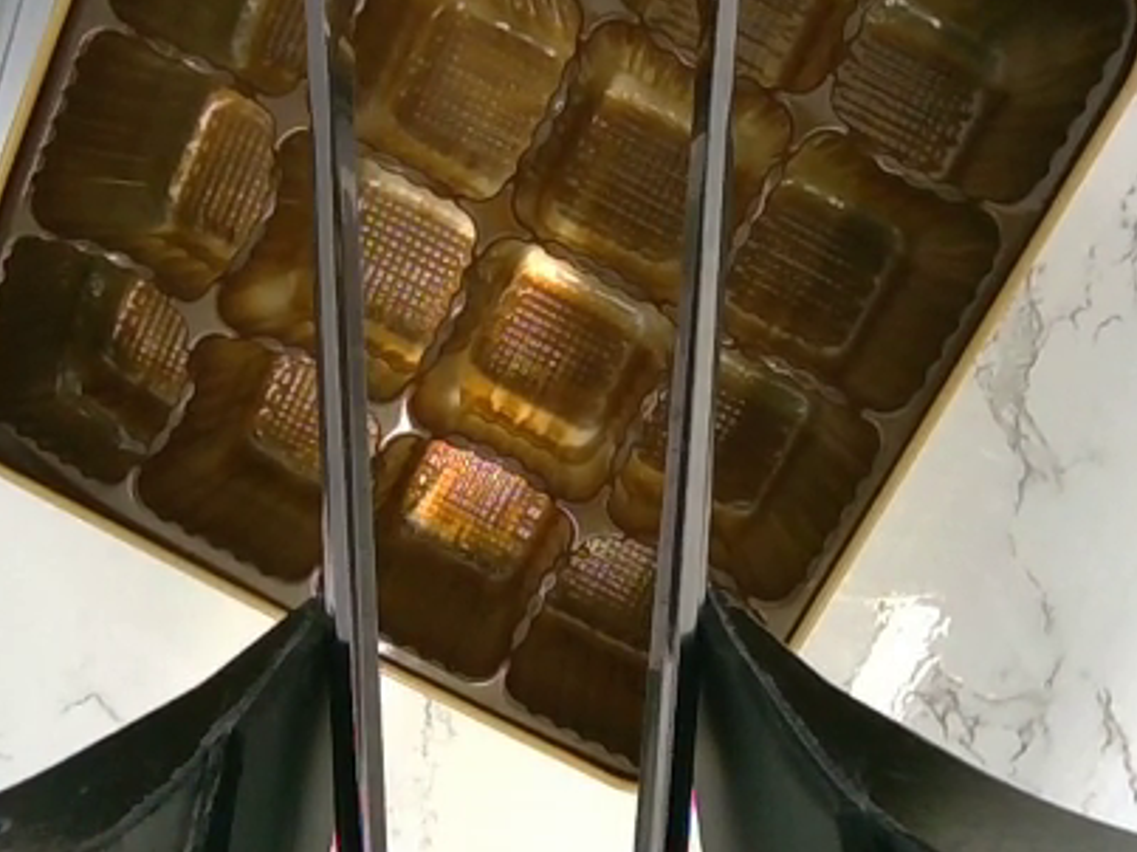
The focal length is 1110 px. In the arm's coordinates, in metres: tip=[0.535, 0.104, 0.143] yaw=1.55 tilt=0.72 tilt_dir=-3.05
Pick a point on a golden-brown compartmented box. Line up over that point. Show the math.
Golden-brown compartmented box: pixel (946, 35)
Spot straight below the gripper: (554, 513)
Offset right in the image ≈ 0.080 m
Offset up in the image ≈ 0.097 m
Image right, in the arm's axes = (cos(yaw), sin(yaw)) = (cos(1.55), sin(1.55)) = (0.021, 1.000)
Image up, in the arm's axes = (-sin(yaw), cos(yaw)) = (-1.000, 0.021)
Move = offset right × image right + offset up × image up = 0.080 × (0.021, 1.000) + 0.097 × (-1.000, 0.021) = (-0.095, 0.082) m
New position = tip + move = (0.535, 0.104) + (-0.095, 0.082) = (0.440, 0.186) m
Length of the move = √((-0.095)² + 0.082²) = 0.125 m
Lined up to begin with (within 0.02 m)? 0.125 ≥ 0.02, so no
